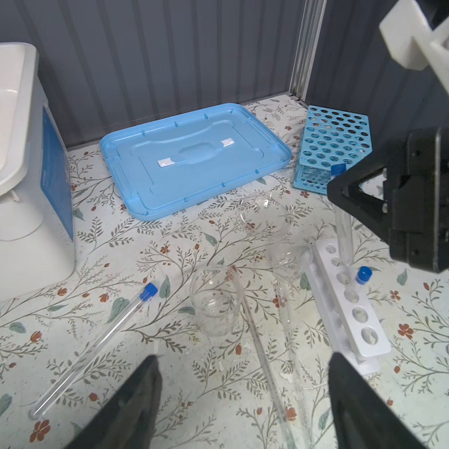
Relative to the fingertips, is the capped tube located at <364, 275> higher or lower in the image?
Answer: In the image, the capped tube located at <364, 275> appears higher than the fingertips.
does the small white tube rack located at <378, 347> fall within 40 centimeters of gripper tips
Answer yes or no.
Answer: yes
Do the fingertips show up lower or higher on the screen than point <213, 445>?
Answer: In the photo, the fingertips appear higher than point <213, 445>.
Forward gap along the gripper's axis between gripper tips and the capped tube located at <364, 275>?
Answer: The gripper's remaining advance to be level with the capped tube located at <364, 275> is 15.5 centimeters.
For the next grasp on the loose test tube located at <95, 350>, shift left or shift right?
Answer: The lateral correction needed for the loose test tube located at <95, 350> is to the left.
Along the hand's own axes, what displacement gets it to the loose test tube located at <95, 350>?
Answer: The fingertips will meet the loose test tube located at <95, 350> after a gripper-frame move of 16.5 centimeters to the left, 15.8 centimeters down and 13.6 centimeters forward.
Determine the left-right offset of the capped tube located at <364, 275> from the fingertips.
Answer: Compared with the fingertips, the capped tube located at <364, 275> sits off to the side by 13.2 centimeters to the right.
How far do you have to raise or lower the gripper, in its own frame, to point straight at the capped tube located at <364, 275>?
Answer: The gripper's vertical error to the capped tube located at <364, 275>, expressed in its own frame, is 7.8 centimeters down.
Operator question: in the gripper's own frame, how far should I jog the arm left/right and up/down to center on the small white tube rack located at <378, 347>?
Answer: To line the gripper up with the small white tube rack located at <378, 347> in its own frame, it should move 14.3 centimeters to the right and 13.7 centimeters down.
